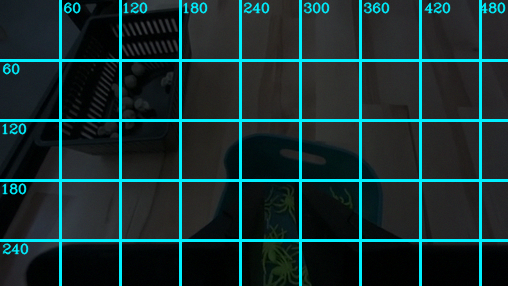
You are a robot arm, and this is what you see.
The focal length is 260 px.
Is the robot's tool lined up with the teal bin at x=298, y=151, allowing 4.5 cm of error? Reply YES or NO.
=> YES.
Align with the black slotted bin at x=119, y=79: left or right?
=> For the black slotted bin at x=119, y=79, it's left.
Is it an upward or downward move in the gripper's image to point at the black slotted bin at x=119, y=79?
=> The answer is up.
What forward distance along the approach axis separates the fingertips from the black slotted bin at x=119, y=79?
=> About 20.1 cm, forward only.
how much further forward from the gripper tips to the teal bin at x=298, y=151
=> 7.2 cm more.
